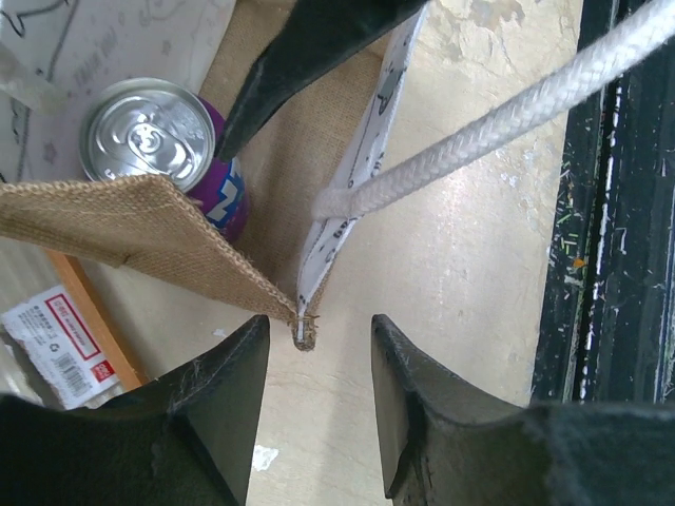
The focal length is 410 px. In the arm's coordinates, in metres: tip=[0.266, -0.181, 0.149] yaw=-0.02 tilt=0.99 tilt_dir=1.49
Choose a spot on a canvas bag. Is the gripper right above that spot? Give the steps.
Canvas bag: at (324, 139)
Spot straight below the gripper: (320, 325)
Error right in the image ≈ 0.008 m
Error up in the image ≈ 0.131 m
Image right, in the arm's axes = (cos(yaw), sin(yaw)) = (cos(-0.02), sin(-0.02)) = (1.000, -0.020)
Image up, in the arm's axes = (-sin(yaw), cos(yaw)) = (0.020, 1.000)
Move = error right × image right + error up × image up = 0.008 × (1.000, -0.020) + 0.131 × (0.020, 1.000) = (0.011, 0.131) m
Goal = tip + move = (0.266, -0.181) + (0.011, 0.131) = (0.277, -0.050) m
Distance to move = √(0.011² + 0.131²) = 0.131 m
Lined up (within 0.02 m)? 0.131 ≥ 0.02, so no
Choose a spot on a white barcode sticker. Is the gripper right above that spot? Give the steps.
White barcode sticker: at (47, 326)
Spot straight below the gripper: (320, 325)
Error right in the image ≈ -0.153 m
Error up in the image ≈ -0.002 m
Image right, in the arm's axes = (cos(yaw), sin(yaw)) = (cos(-0.02), sin(-0.02)) = (1.000, -0.020)
Image up, in the arm's axes = (-sin(yaw), cos(yaw)) = (0.020, 1.000)
Move = error right × image right + error up × image up = -0.153 × (1.000, -0.020) + (-0.002) × (0.020, 1.000) = (-0.153, 0.001) m
Goal = tip + move = (0.266, -0.181) + (-0.153, 0.001) = (0.113, -0.180) m
Distance to move = √((-0.153)² + 0.001²) = 0.153 m
Lined up (within 0.02 m)? 0.153 ≥ 0.02, so no
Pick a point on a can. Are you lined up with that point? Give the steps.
Can: at (146, 125)
Spot straight below the gripper: (320, 325)
Error right in the image ≈ -0.072 m
Error up in the image ≈ 0.081 m
Image right, in the arm's axes = (cos(yaw), sin(yaw)) = (cos(-0.02), sin(-0.02)) = (1.000, -0.020)
Image up, in the arm's axes = (-sin(yaw), cos(yaw)) = (0.020, 1.000)
Move = error right × image right + error up × image up = -0.072 × (1.000, -0.020) + 0.081 × (0.020, 1.000) = (-0.070, 0.082) m
Goal = tip + move = (0.266, -0.181) + (-0.070, 0.082) = (0.196, -0.099) m
Distance to move = √((-0.070)² + 0.082²) = 0.108 m
Lined up (within 0.02 m)? 0.108 ≥ 0.02, so no
